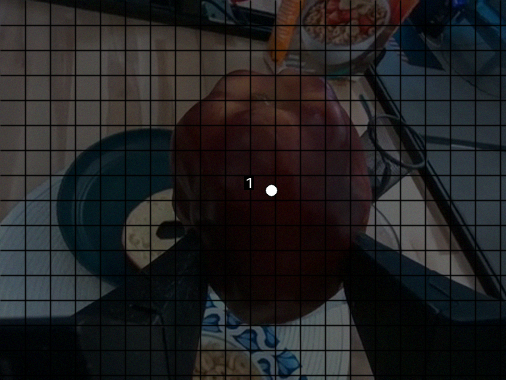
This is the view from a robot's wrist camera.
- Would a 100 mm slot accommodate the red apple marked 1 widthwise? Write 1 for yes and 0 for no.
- 1
